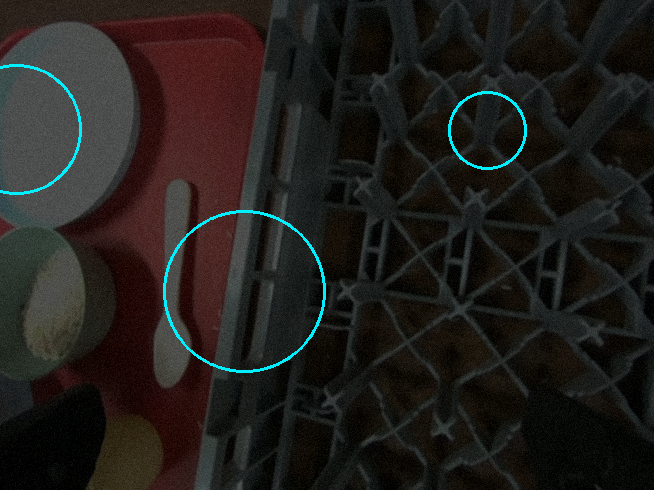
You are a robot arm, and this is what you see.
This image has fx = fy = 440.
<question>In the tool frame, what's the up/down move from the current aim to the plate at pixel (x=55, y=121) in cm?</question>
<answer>up 0.6 cm</answer>
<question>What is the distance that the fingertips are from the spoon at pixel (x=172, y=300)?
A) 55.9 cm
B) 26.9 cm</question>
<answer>B</answer>
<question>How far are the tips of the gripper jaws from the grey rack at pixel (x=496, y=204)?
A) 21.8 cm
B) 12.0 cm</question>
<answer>A</answer>
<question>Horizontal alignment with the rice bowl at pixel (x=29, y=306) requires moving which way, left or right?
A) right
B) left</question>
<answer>B</answer>
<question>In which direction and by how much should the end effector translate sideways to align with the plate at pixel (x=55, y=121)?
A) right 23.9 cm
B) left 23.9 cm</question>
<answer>B</answer>
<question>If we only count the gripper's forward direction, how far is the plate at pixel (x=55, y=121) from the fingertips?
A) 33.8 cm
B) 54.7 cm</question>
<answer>A</answer>
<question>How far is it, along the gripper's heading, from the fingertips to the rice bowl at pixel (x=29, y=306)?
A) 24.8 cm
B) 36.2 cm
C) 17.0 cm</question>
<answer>A</answer>
